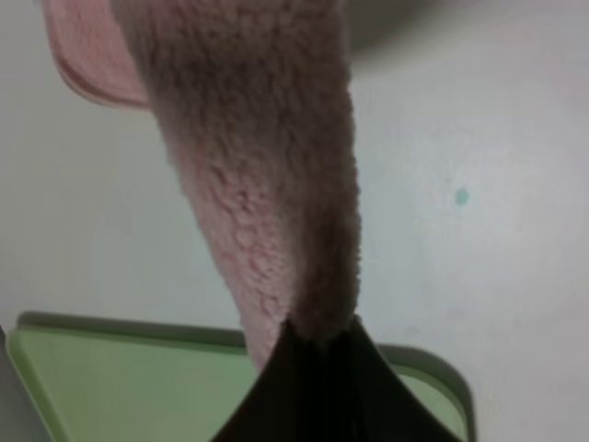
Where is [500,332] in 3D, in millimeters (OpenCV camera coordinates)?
(111, 62, 303)

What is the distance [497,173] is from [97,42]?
21.5cm

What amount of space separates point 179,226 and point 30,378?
263mm

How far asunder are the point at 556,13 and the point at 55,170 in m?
0.31

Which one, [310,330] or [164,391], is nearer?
[310,330]

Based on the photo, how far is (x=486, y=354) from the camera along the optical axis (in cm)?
31.4

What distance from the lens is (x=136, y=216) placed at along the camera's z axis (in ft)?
1.21

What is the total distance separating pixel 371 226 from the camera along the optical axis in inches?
11.86

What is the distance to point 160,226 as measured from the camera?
1.193 feet

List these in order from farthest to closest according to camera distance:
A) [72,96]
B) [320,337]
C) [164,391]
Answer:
[164,391] > [72,96] > [320,337]

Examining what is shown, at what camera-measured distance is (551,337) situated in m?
0.29

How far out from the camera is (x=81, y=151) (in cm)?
35.7

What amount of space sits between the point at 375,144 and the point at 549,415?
18.5 cm

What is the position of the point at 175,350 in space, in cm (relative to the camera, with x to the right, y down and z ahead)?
(-8.8, 9.9, 41.9)

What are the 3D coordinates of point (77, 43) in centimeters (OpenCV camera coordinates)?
(-11.6, -9.4, 30.5)

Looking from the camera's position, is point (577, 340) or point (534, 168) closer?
point (534, 168)

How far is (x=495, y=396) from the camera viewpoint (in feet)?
1.07

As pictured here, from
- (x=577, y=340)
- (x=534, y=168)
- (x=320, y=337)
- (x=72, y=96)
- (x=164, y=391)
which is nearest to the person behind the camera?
(x=320, y=337)

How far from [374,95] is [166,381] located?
0.29 m

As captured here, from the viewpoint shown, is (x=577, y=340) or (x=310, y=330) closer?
(x=310, y=330)

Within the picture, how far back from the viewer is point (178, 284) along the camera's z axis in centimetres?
38.5

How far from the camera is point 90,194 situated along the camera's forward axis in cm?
37.4

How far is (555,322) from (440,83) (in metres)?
0.14
